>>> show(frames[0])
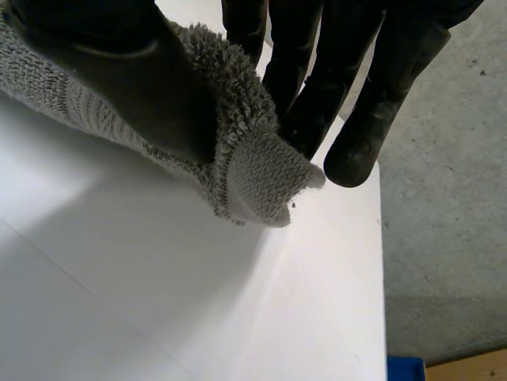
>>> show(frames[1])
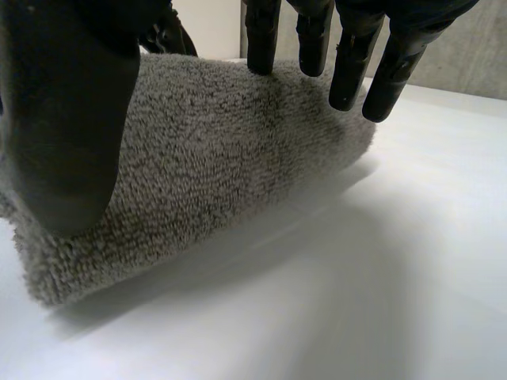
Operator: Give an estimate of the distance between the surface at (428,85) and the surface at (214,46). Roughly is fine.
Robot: 0.51 meters
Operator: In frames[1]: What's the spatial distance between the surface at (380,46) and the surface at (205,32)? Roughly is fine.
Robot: 0.42 meters
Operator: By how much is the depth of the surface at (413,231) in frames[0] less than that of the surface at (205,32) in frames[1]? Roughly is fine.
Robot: 0.11 meters
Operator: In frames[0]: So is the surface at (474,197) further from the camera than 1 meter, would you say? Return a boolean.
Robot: false
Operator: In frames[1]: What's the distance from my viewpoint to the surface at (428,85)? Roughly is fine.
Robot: 0.60 meters
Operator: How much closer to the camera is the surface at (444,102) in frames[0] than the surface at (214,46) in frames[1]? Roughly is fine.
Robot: 0.28 meters
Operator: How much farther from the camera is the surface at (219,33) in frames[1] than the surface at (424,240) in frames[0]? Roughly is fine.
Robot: 0.14 meters
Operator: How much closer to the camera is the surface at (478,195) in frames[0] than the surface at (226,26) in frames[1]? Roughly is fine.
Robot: 0.23 meters
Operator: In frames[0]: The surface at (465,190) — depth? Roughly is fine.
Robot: 0.59 meters
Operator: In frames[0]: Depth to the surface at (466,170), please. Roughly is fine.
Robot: 0.57 meters
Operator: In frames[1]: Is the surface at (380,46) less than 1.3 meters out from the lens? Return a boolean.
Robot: true
